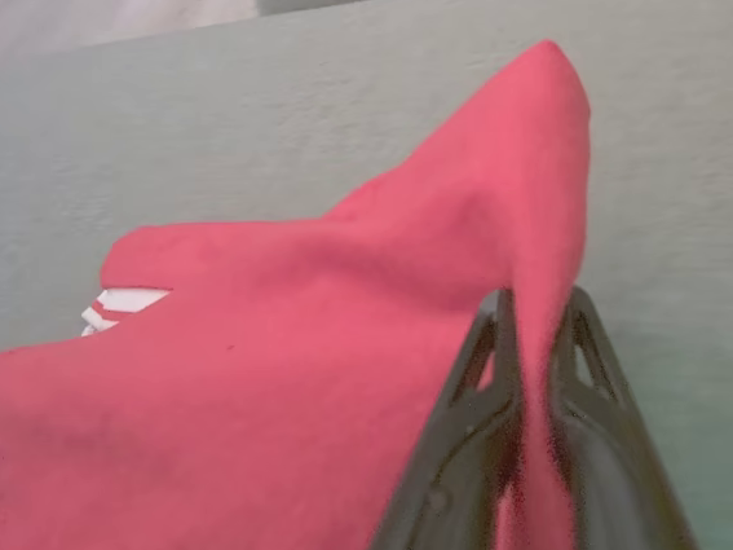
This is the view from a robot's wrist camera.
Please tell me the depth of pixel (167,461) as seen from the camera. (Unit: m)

Maybe 0.187 m.

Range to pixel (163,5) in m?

Maybe 1.285 m.

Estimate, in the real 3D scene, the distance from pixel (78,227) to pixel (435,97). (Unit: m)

Around 0.166 m.

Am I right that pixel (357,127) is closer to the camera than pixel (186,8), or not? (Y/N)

Y

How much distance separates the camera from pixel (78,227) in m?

Around 0.313 m.

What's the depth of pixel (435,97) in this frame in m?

Somewhere near 0.262 m.

